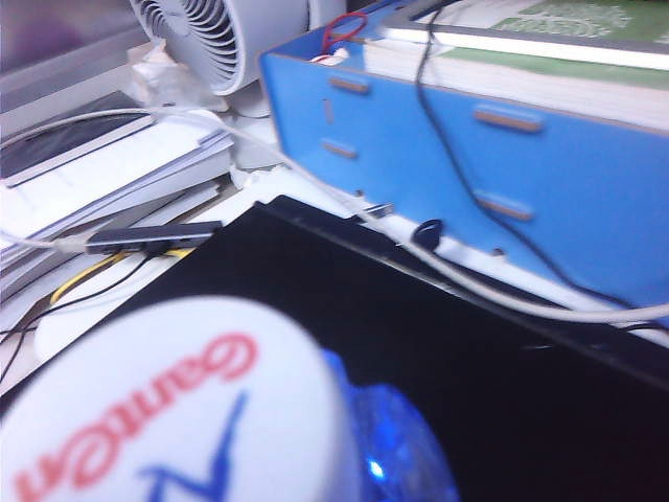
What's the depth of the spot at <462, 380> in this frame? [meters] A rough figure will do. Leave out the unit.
0.24
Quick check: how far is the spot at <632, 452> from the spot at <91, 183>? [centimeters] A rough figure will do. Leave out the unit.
49
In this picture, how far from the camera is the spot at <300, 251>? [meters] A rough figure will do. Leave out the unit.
0.33
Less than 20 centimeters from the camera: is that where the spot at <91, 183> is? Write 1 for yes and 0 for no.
0
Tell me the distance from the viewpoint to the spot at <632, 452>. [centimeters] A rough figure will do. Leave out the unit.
20
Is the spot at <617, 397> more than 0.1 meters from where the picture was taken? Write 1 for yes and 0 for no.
1
